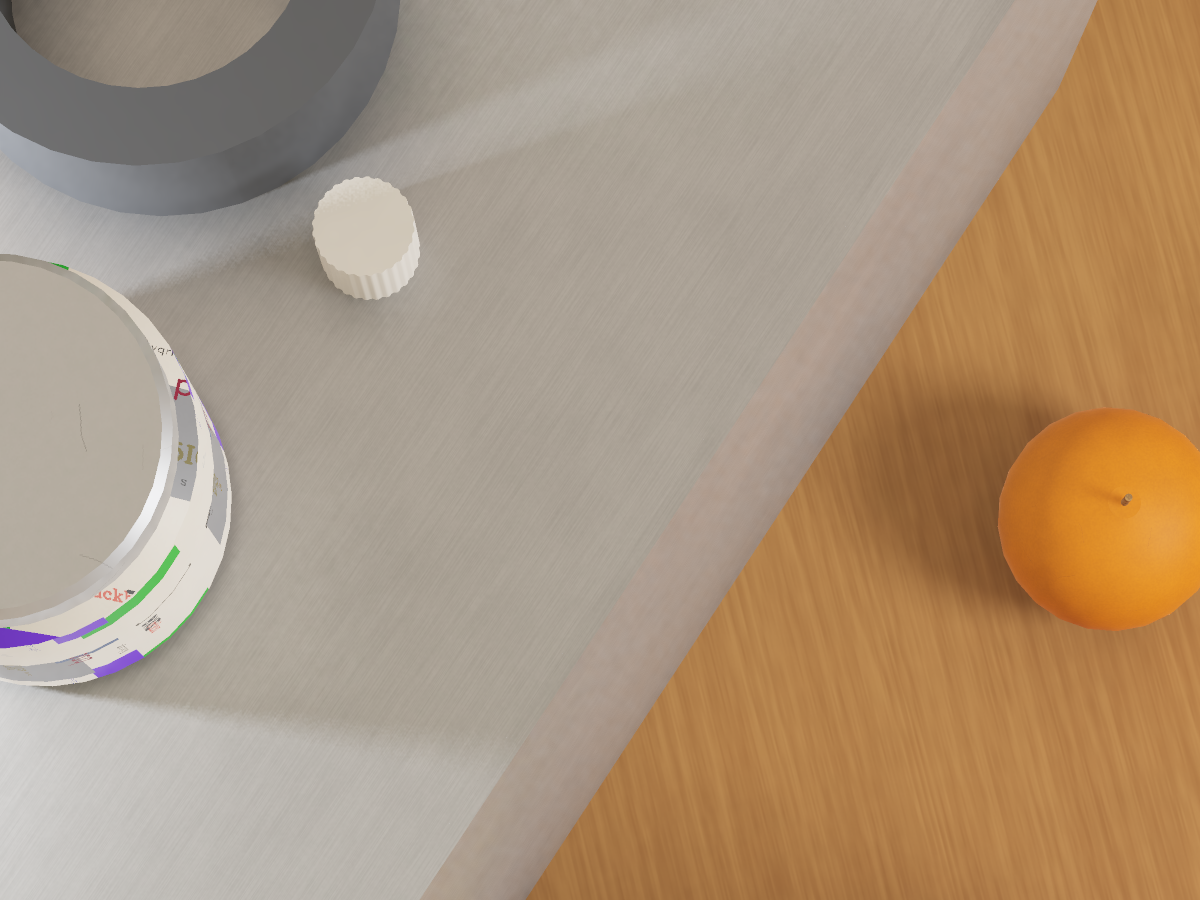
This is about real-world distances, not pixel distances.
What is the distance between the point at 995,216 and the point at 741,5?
1.438 feet

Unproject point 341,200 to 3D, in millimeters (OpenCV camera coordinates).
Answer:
(-60, -58, 853)

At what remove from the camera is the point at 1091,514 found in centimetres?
122.3

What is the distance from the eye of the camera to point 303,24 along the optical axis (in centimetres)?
83.7

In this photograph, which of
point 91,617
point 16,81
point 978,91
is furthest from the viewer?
point 978,91

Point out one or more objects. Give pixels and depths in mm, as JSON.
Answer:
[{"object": "cap", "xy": [366, 238], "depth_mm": 851}]

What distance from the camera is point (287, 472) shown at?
0.868 metres

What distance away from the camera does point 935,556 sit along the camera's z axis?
4.233 ft

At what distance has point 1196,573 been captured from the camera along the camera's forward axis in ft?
4.057

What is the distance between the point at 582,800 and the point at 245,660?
383 millimetres

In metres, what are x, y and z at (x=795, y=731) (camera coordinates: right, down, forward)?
(0.068, 0.098, 1.280)

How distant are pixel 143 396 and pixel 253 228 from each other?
115mm

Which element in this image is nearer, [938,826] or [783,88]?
[783,88]

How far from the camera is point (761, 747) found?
1.279 m

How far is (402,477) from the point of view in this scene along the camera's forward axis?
2.845 feet

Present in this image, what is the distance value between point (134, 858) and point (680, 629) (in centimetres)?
34.0

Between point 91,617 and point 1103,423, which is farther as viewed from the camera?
point 1103,423

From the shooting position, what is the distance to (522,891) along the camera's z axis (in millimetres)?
1222
